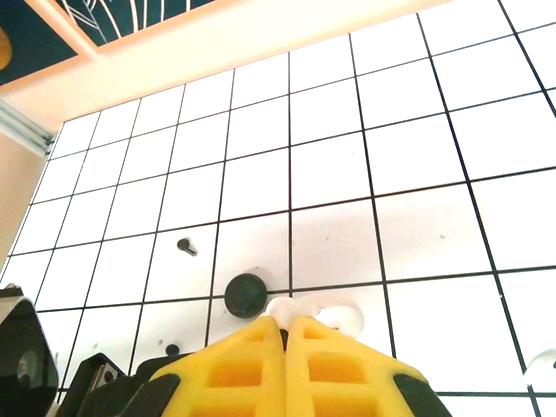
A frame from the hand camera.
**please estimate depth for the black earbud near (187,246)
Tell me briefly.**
It's about 17.6 inches away.

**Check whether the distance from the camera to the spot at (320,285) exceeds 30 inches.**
Nope.

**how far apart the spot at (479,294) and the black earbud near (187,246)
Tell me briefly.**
approx 13.1 inches

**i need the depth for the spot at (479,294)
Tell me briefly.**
12.3 inches from the camera.

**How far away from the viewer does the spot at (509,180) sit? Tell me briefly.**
The depth is 13.7 inches.

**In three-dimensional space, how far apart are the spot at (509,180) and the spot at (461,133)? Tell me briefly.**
About 3.0 inches.

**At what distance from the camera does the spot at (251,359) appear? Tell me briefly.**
It's 2.8 inches away.

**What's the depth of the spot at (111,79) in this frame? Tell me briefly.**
24.6 inches or so.

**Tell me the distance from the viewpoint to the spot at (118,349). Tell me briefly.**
The camera is 16.5 inches from the spot at (118,349).

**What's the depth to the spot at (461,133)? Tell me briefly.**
15.4 inches.

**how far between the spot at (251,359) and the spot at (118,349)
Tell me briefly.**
Best guess: 16.6 inches.

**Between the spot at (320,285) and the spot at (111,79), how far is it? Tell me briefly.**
Looks like 21.4 inches.

